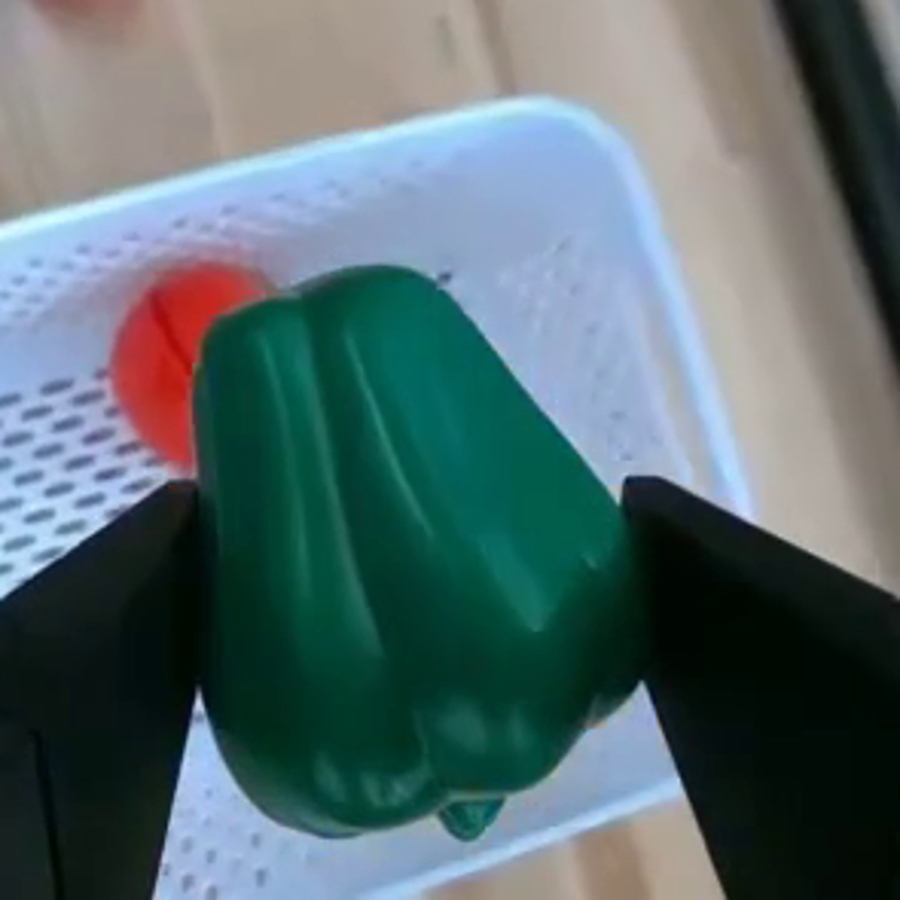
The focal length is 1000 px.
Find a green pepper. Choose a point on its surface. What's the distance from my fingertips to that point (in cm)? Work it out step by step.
Where the fingertips would meet: at (429, 523), depth ≈ 10.9 cm
Green pepper: at (425, 645), depth ≈ 8.7 cm
Ahead = object depth − fingertip depth = 8.7 − 10.9 = -2.2 cm
Right of the fingertips ≈ -0.2 cm
Down from the fingertips ≈ 0.7 cm
Total distance = √(ahead² + right² + down²) = √((-2.2)² + (-0.2)² + 0.7²) = 2.3 cm
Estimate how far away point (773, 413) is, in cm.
30.5
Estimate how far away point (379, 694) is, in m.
0.087
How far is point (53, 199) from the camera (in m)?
0.284
